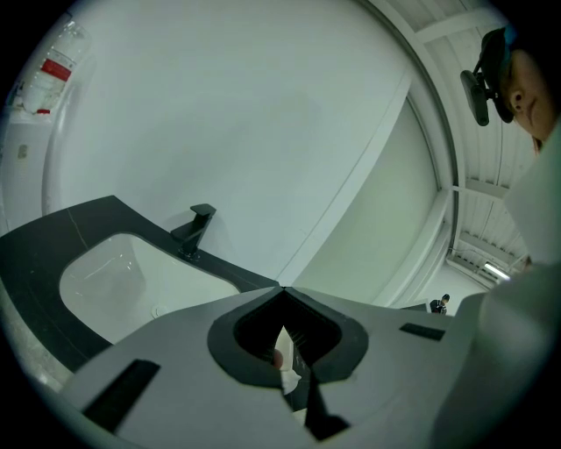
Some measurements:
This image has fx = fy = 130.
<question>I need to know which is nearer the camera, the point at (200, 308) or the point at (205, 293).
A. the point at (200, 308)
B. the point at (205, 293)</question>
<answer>A.</answer>
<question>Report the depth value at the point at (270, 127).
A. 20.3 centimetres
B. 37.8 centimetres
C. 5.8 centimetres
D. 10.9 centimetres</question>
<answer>B.</answer>
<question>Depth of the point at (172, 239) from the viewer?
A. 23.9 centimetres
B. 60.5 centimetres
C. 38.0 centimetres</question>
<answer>C.</answer>
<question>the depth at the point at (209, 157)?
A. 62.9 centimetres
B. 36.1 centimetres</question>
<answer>B.</answer>
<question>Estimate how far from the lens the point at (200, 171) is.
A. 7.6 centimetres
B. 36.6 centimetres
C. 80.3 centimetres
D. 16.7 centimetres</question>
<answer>B.</answer>
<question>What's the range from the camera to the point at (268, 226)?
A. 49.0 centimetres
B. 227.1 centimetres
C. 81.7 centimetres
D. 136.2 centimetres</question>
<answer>A.</answer>
